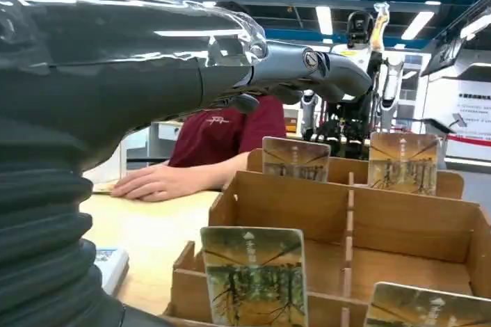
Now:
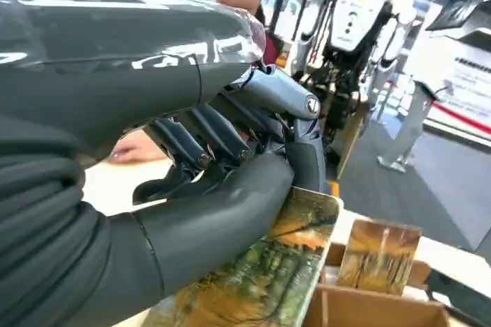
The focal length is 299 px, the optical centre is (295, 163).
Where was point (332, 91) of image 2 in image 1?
[344, 141]
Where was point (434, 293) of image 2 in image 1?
hidden
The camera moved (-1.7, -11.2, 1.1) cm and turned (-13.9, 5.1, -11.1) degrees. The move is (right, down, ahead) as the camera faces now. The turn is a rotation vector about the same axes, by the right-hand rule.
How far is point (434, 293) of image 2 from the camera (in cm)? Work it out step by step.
Same point in image 1: hidden, so can't triangulate
Estimated depth: about 39.8 cm
